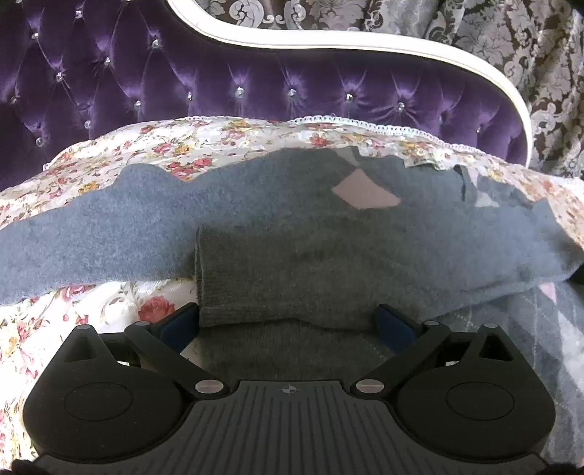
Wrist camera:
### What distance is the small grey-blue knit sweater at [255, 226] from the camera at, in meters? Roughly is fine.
0.19 meters.

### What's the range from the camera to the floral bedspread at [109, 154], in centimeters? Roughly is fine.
31 centimeters.

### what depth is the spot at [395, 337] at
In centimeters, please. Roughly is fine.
11 centimeters.

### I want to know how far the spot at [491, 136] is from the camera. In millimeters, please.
411 millimeters.

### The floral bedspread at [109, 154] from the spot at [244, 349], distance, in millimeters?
352 millimeters.

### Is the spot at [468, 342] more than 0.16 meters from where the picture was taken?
No.

